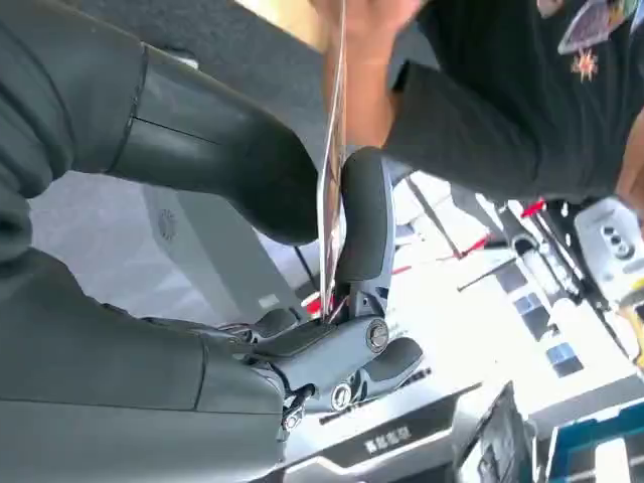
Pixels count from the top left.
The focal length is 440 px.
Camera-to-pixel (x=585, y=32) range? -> Approx. 64.4 cm
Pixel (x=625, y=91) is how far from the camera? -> Approx. 64.7 cm
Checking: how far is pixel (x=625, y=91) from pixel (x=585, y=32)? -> Approx. 10.8 cm
